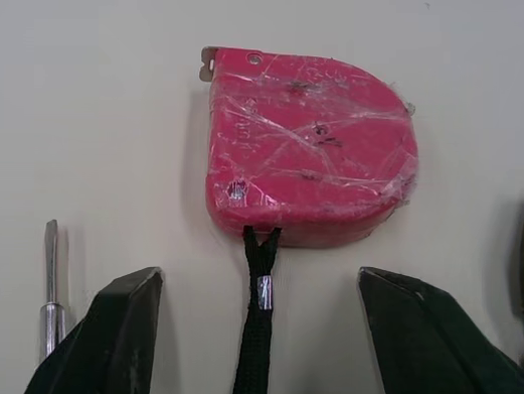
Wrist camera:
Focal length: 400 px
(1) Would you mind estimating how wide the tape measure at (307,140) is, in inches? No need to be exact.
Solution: 2 inches
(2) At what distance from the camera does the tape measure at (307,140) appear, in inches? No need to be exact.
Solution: 4 inches
